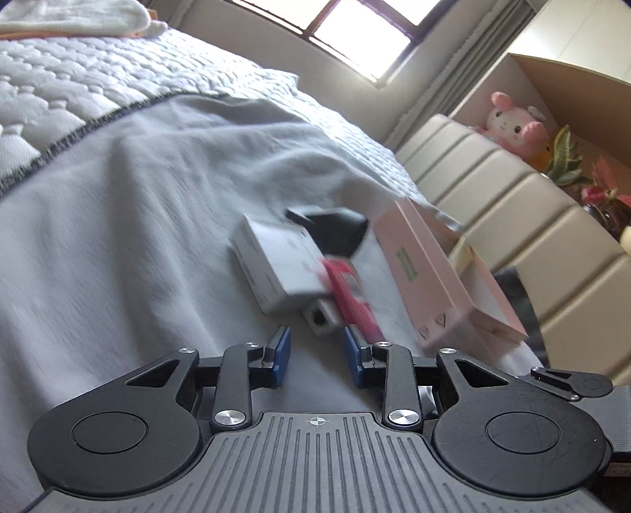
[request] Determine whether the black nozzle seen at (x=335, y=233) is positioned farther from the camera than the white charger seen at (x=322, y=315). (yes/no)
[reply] Yes
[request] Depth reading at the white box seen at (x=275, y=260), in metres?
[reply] 0.191
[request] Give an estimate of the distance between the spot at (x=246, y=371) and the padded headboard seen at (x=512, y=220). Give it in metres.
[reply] 0.783
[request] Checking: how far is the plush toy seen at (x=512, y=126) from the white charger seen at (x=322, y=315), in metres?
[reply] 1.398
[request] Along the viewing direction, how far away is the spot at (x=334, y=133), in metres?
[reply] 0.805
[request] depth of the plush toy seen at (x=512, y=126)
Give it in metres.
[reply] 1.037
